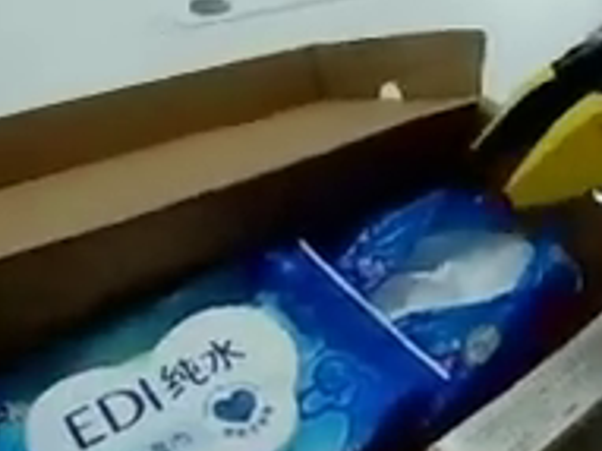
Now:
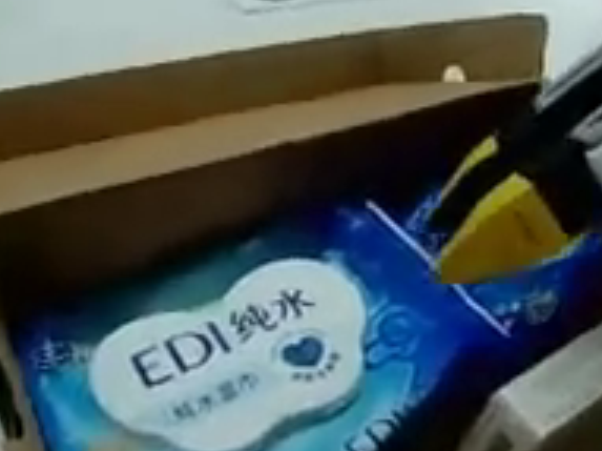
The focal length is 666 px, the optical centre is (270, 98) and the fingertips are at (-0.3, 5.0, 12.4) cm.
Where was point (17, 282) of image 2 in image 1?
out of view
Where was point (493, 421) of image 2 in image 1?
out of view
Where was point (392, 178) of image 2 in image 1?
[325, 214]
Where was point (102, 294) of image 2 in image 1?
[34, 352]
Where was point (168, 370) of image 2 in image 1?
[101, 430]
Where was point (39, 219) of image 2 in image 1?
out of view
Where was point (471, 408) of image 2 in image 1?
out of view
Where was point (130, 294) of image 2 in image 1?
[62, 351]
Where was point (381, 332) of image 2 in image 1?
[316, 379]
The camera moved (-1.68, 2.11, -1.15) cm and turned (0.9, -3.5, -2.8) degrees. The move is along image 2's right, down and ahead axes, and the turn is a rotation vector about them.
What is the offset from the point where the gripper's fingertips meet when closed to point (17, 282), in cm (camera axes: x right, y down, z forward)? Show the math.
Same point in image 1: out of view, so can't triangulate
Depth by eye ≈ 23.3 cm
Right of the camera ≈ -9.6 cm
Down from the camera ≈ 7.0 cm
From the fingertips = (right, down, depth) - fingertips = (-9.6, 7.0, 23.3) - (-0.3, 5.0, 12.4) = (-9.3, 2.0, 10.9) cm
Would the fingertips close on that exact spot? no
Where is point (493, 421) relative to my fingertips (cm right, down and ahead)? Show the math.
Same point in image 1: out of view, so can't triangulate
Depth by eye ≈ 20.1 cm
Right of the camera ≈ 7.7 cm
Down from the camera ≈ 11.1 cm
From the fingertips = (right, down, depth) - fingertips = (7.7, 11.1, 20.1) - (-0.3, 5.0, 12.4) = (8.0, 6.1, 7.7) cm
Would the fingertips close on that exact spot? no
